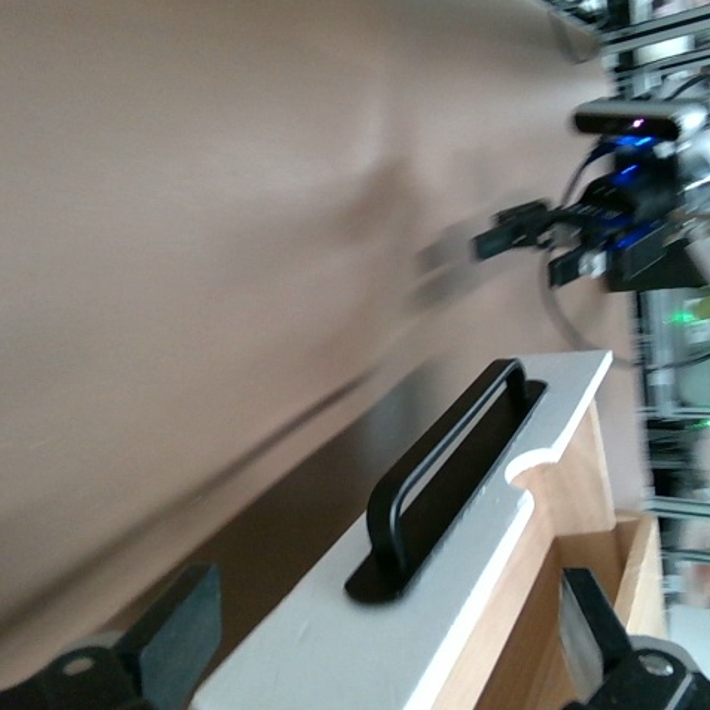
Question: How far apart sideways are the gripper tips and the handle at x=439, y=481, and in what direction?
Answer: 1.6cm right

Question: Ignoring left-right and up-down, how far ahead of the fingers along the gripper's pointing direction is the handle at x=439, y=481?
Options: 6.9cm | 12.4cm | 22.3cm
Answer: 12.4cm

